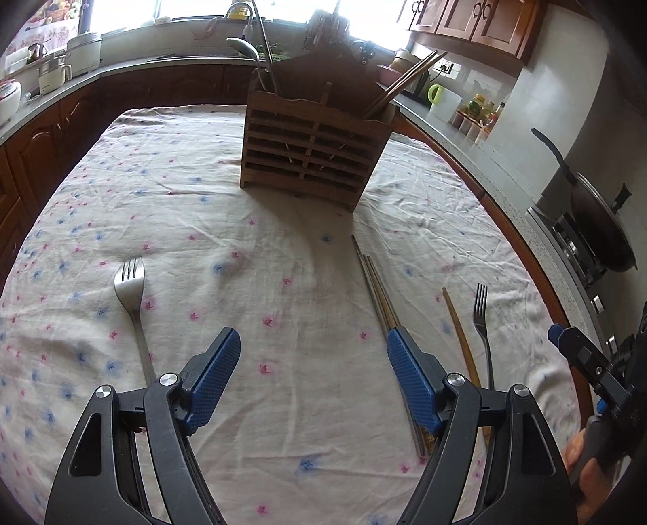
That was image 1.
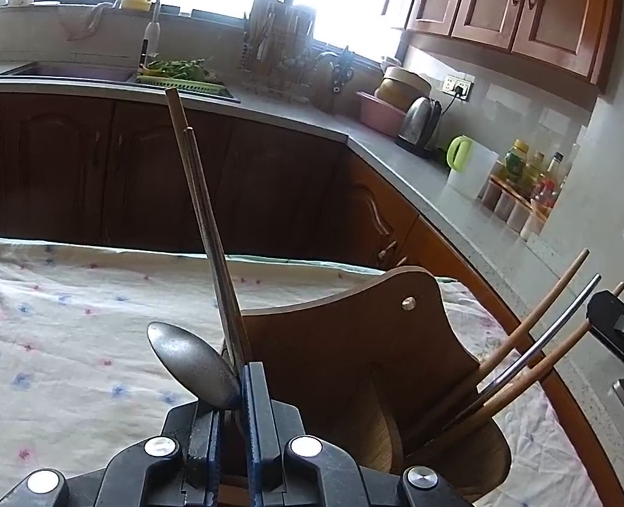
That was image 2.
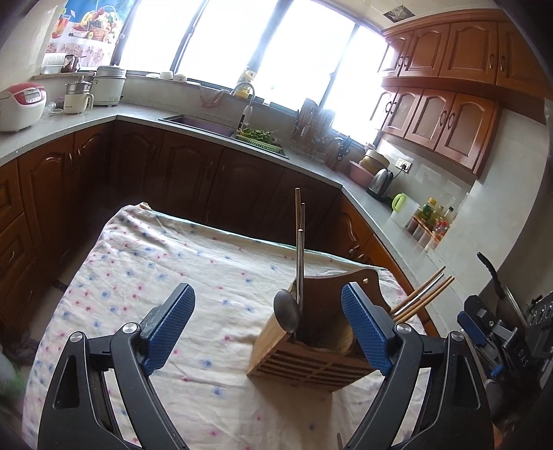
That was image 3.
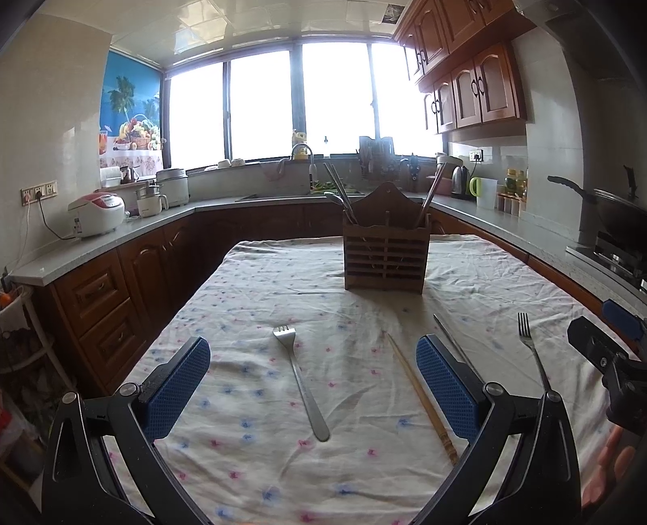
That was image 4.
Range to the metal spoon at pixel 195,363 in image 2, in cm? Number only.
9.8

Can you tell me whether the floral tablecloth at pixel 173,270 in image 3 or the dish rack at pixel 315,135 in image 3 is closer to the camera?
floral tablecloth

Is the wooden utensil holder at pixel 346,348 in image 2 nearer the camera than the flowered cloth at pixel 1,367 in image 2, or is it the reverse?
wooden utensil holder

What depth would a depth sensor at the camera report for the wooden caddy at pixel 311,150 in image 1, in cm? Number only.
23.8

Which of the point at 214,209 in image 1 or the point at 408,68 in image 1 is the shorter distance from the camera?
point at 214,209 in image 1

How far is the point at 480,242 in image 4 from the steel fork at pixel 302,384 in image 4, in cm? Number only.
69.0

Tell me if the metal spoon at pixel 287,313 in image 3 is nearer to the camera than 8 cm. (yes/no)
no

